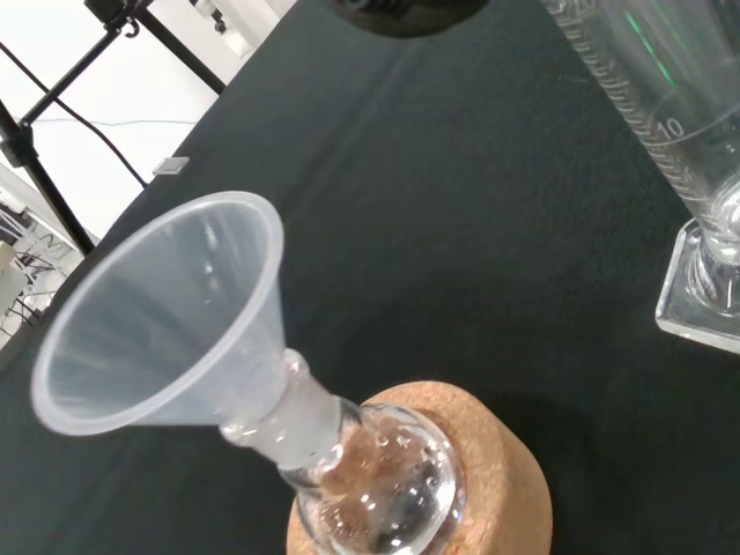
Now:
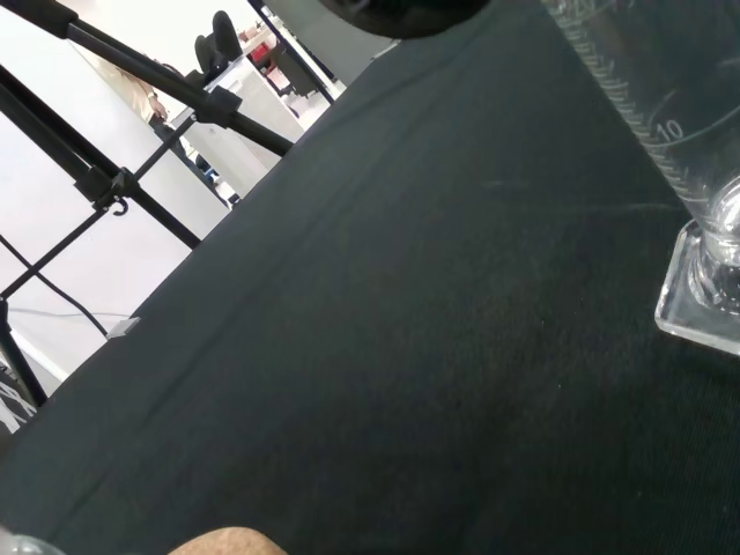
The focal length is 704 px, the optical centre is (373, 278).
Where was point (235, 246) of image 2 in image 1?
[281, 92]
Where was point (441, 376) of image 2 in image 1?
[556, 262]
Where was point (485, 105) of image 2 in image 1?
out of view
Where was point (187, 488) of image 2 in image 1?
[318, 331]
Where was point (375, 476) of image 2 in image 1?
[509, 339]
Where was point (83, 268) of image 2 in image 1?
[49, 71]
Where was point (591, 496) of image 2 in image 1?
[703, 369]
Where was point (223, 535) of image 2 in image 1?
[426, 385]
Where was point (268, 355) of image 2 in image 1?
[365, 219]
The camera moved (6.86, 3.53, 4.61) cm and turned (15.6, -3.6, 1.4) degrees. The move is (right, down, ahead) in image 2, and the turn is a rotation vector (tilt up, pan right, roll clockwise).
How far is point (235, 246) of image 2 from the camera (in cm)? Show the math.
In image 1: (281, 92)
Lens distortion: small
Corrected for the turn = (281, 92) rotated by (-15.6, 3.6, -1.4) degrees = (326, 290)
Parallax in x = 326 - 235 = 91 px
Pixels from centre = 326 - 373 = -47 px
Depth = (focal length * move right - pixels from centre * move ahead) / parallax = (704 * 6.86 - (-47) * 4.61) / 91 = (4829.44 - (-216.67)) / 91 = 5046.11 / 91 = 55.5 cm
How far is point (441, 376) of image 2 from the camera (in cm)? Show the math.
In image 1: (556, 262)
Lens distortion: small
Corrected for the turn = (556, 262) rotated by (-15.6, 3.6, -1.4) degrees = (613, 454)
Parallax in x = 613 - 441 = 172 px
Pixels from centre = 613 - 373 = 240 px
Depth = (focal length * move right - pixels from centre * move ahead) / parallax = (704 * 6.86 - 240 * 4.61) / 172 = (4829.44 - 1106.4) / 172 = 3723.04 / 172 = 21.6 cm
